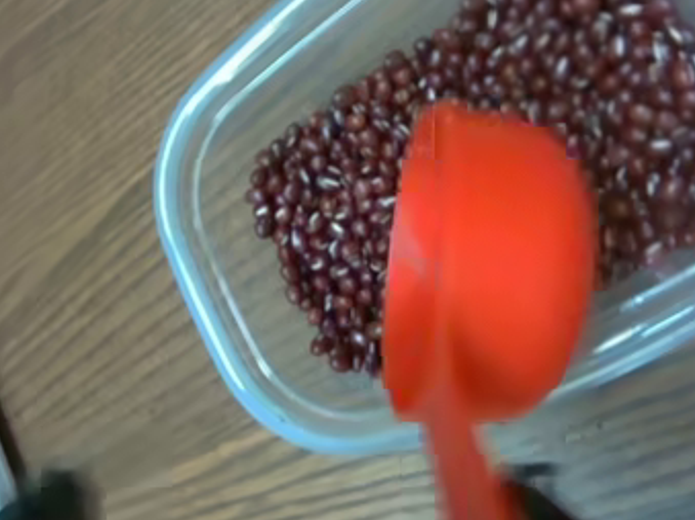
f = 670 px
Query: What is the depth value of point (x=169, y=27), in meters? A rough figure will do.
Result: About 0.28 m.
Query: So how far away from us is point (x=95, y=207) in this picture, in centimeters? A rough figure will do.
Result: Close to 30 cm.
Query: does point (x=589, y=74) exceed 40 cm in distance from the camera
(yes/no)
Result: No
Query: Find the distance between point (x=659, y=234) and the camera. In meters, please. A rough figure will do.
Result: Roughly 0.18 m.
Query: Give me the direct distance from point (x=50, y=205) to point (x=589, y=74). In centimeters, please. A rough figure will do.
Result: Estimated: 24 cm.
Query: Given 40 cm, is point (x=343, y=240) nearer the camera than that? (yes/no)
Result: Yes
